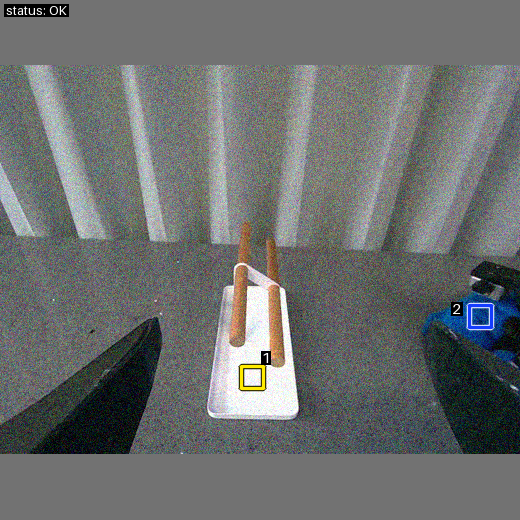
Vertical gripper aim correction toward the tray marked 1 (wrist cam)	down
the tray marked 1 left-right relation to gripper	left
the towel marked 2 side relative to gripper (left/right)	right
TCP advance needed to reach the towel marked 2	23.7 centimetres
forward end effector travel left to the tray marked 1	21.2 centimetres
